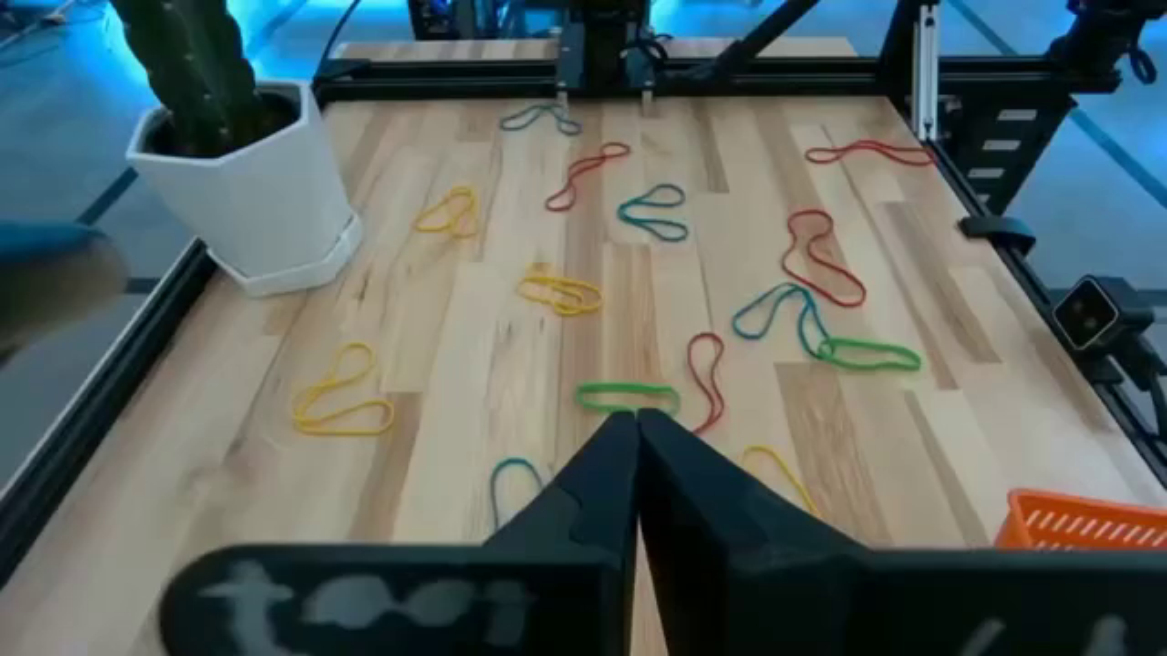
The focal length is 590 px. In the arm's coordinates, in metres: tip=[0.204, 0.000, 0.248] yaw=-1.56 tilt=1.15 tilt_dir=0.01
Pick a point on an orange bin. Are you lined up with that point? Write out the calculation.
Orange bin: pixel (1054, 520)
Going straight down, the gripper lands: below the picture
Error right in the picture ≈ 0.243 m
Error up in the picture ≈ 0.092 m
Picture right, in the arm's axes = (cos(yaw), sin(yaw)) = (cos(-1.56), sin(-1.56)) = (0.011, -1.000)
Picture up, in the arm's axes = (-sin(yaw), cos(yaw)) = (1.000, 0.011)
Move = error right × picture right + error up × picture up = 0.243 × (0.011, -1.000) + 0.092 × (1.000, 0.011) = (0.095, -0.242) m
New position = tip + move = (0.204, 0.000) + (0.095, -0.242) = (0.299, -0.242) m
Length of the move = √(0.095² + (-0.242)²) = 0.260 m
Lined up (within 0.02 m)? 0.260 ≥ 0.02, so no
